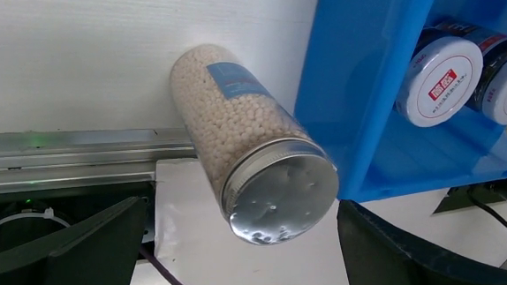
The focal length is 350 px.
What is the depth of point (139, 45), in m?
0.241
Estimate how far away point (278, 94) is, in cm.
30.5
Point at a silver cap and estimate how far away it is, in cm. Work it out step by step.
Position in the image: (279, 191)
Edge pixels: (228, 219), (331, 162)
Span in the image = √((331 - 228)² + (219 - 162)²) = 118 px
Physical span ≈ 5.4 cm
Distance = focal length × physical span / span in the image = 350 × 5.4 / 118 = 16.0 cm
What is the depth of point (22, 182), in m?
0.275
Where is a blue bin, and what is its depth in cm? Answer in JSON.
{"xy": [377, 1], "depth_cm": 20.0}
